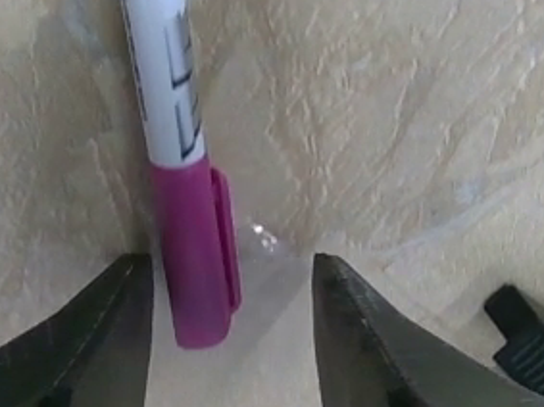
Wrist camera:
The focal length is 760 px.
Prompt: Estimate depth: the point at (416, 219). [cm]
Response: Approx. 15.8 centimeters.

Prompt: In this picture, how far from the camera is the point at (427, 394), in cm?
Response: Approx. 8.0 centimeters.

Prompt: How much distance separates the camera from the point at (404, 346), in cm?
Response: Approx. 9.6 centimeters.

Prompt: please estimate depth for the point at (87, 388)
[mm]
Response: Approx. 86 millimeters.

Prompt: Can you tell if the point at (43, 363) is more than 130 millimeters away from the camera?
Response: No.

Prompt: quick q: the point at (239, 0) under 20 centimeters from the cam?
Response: Yes.

